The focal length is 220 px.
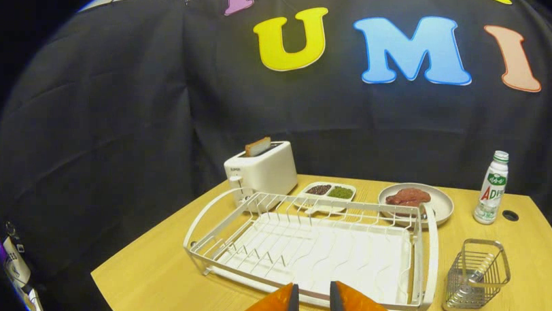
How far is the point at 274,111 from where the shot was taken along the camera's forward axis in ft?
2.85

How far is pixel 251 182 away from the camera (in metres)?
0.56

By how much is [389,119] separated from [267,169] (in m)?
0.43

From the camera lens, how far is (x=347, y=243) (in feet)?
1.29

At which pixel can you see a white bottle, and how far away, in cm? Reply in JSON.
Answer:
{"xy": [491, 188], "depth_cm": 31.8}

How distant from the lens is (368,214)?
0.50m

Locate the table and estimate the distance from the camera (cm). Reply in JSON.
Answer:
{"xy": [158, 284], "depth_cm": 36.1}

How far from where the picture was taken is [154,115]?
0.86 metres

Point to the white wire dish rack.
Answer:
[253, 216]

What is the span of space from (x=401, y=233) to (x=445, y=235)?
0.360ft

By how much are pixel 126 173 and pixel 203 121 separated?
43.2 cm

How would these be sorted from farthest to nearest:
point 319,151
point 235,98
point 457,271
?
point 235,98
point 319,151
point 457,271

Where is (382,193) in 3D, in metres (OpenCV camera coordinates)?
(0.290, 0.113, 0.551)

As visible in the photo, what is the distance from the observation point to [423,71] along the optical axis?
542 millimetres

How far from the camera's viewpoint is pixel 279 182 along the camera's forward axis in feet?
2.13

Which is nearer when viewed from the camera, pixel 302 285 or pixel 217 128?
pixel 302 285

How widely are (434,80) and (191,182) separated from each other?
1.09m

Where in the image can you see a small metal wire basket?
[488, 250]

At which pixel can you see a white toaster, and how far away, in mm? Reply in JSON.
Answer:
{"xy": [262, 169], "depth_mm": 577}

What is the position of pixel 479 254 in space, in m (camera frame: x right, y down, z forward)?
(0.388, 0.199, 0.250)

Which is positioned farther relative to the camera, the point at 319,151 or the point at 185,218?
the point at 319,151

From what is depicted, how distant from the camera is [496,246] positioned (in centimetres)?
17.3
